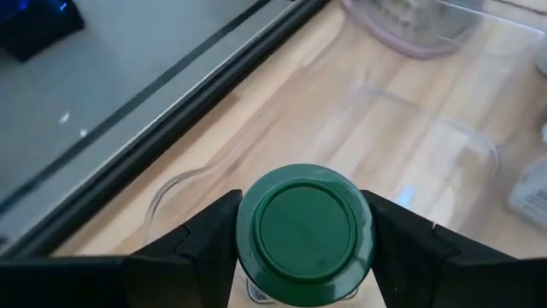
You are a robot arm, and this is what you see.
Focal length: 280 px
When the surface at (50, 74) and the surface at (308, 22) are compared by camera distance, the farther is the surface at (50, 74).
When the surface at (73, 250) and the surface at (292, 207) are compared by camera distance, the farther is the surface at (73, 250).
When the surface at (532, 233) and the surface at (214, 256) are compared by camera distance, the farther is the surface at (532, 233).
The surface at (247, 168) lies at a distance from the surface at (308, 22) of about 0.212m.
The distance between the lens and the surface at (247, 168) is 0.252m.
